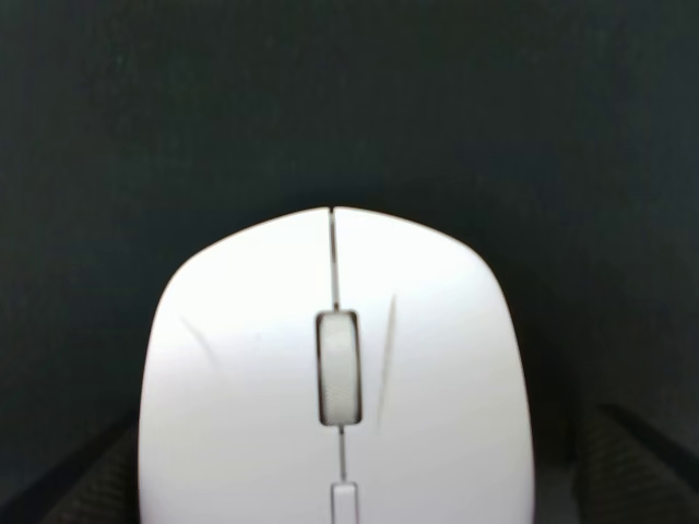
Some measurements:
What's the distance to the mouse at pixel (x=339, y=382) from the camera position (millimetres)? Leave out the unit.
91

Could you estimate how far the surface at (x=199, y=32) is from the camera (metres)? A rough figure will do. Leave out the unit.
0.10

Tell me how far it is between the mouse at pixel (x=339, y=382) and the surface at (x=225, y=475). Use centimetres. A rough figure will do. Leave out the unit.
2

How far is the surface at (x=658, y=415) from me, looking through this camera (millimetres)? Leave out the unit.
118

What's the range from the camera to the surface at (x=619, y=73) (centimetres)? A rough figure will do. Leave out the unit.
10

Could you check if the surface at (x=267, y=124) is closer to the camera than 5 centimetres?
No.

